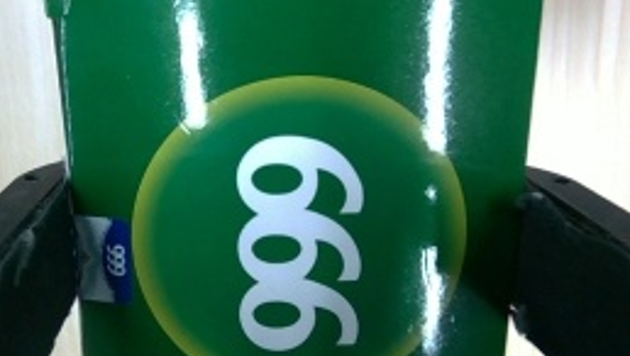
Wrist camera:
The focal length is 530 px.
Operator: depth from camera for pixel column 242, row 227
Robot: It's roughly 8.2 cm from the lens.
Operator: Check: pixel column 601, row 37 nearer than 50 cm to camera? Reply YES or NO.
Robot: YES.
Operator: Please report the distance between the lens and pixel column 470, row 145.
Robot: Roughly 8.3 cm from the viewpoint.
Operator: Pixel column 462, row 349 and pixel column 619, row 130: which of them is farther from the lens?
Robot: Pixel column 619, row 130, it's more distant.
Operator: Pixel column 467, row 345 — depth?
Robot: About 9.1 cm.
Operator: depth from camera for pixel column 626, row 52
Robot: Pixel column 626, row 52 sits about 32.6 cm away.
